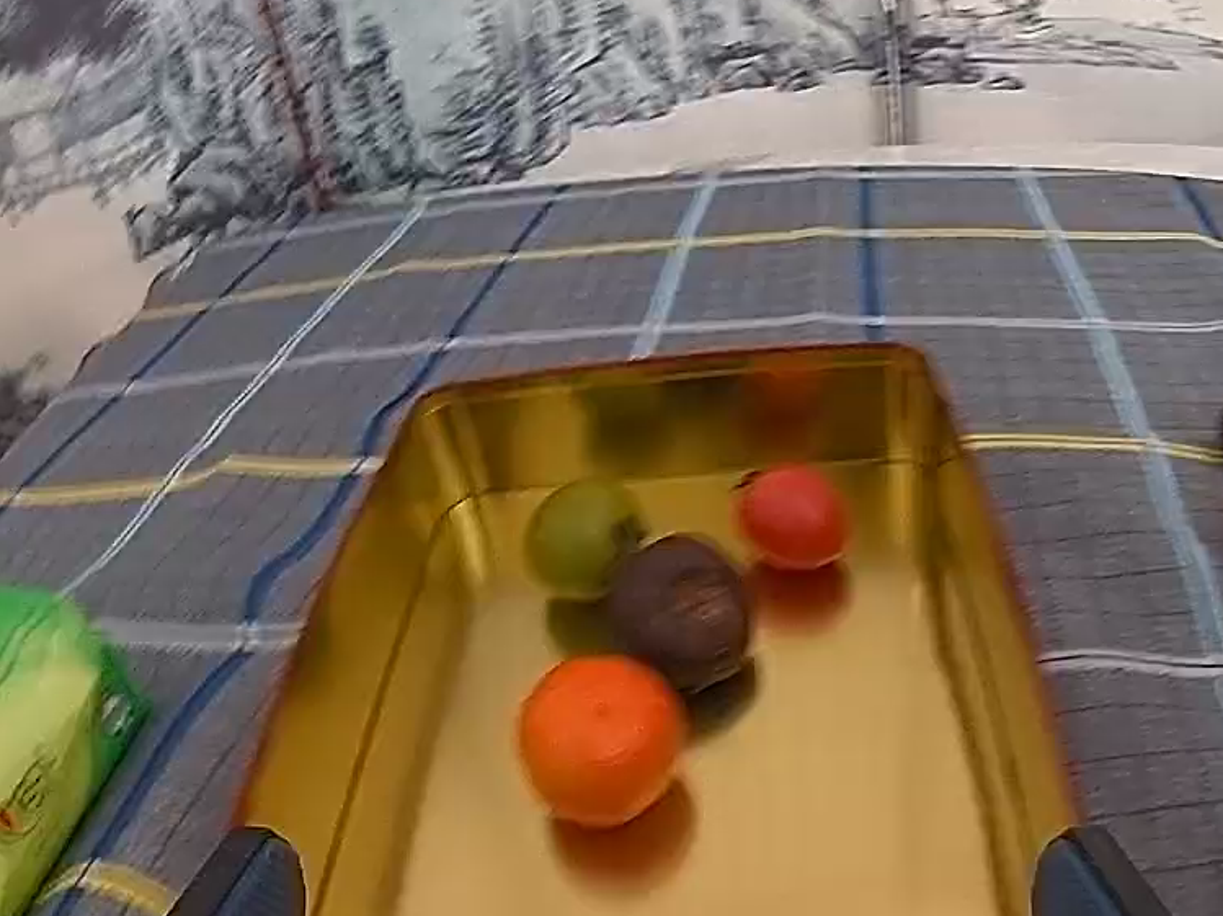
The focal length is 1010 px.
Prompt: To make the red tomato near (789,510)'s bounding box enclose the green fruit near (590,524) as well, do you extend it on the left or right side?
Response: left

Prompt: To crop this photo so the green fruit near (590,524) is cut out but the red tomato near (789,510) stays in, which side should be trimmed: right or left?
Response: left

